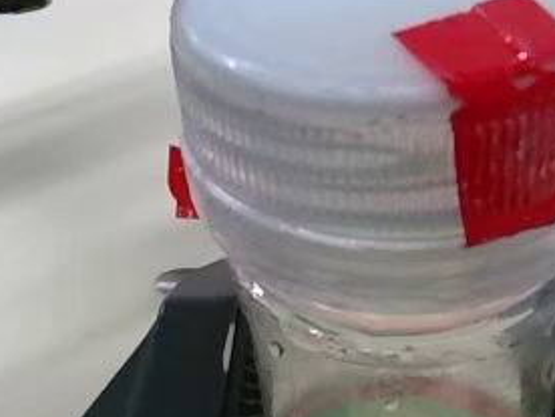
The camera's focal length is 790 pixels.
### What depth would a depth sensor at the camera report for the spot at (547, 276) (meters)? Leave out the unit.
0.062

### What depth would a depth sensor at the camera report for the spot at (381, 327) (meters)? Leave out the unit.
0.063

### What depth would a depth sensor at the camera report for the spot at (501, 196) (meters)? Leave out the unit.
0.056

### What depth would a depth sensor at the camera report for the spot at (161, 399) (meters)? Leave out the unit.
0.064

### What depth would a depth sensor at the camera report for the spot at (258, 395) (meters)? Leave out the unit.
0.077

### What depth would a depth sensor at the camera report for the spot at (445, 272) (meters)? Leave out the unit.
0.058

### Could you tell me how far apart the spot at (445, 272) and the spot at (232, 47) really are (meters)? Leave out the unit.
0.023

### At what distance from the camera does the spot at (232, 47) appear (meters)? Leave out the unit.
0.058

